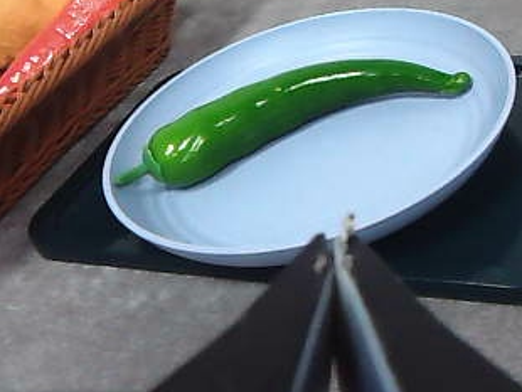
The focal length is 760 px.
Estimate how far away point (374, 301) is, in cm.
10.2
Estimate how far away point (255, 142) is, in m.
0.376
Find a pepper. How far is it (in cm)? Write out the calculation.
Pixel: (229, 127)
Opposite edges: (142, 161), (423, 65)
Apparent size = sqrt((423 - 142)**2 + (161 - 65)**2) = 297 px
Physical size ~ 14.5 cm
Distance from the camera = focal length * physical size / apparent size = 760 * 14.5 / 297 = 37.1 cm
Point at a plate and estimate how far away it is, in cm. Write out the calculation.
Pixel: (379, 160)
Opposite edges: (103, 191), (513, 83)
Apparent size = sqrt((513 - 103)**2 + (191 - 83)**2) = 424 px
Physical size ~ 18.9 cm
Distance from the camera = focal length * physical size / apparent size = 760 * 18.9 / 424 = 33.9 cm
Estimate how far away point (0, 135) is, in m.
0.362
